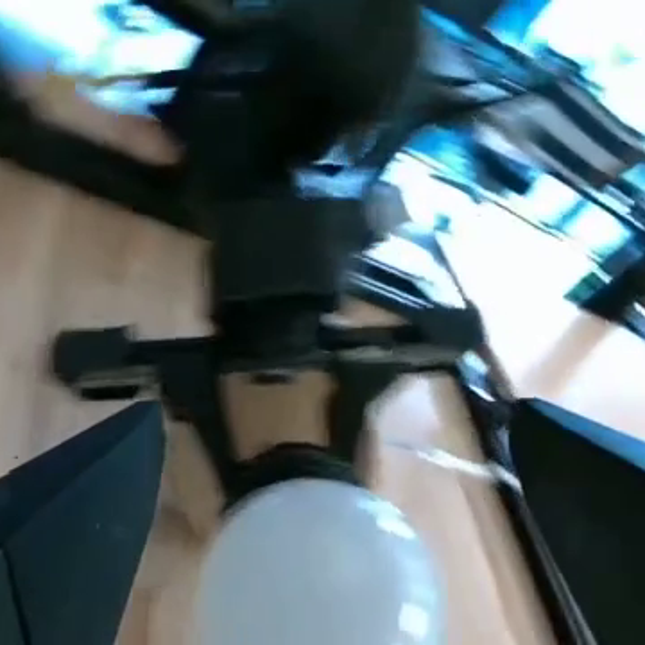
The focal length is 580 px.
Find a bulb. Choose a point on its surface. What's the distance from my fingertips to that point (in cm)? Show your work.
Where the fingertips would meet: pixel (343, 422), depth ≈ 10.9 cm
Bulb: pixel (318, 572), depth ≈ 12.5 cm
Forward = object depth - fingertip depth = 12.5 - 10.9 = 1.6 cm
Right of the fingertips ≈ -0.4 cm
Down from the fingertips ≈ 3.5 cm
Total distance = √(forward² + right² + down²) = √(1.6² + (-0.4)² + 3.5²) = 3.9 cm
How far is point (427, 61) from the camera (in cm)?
22.1
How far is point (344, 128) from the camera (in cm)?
22.6
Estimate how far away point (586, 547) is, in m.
0.083
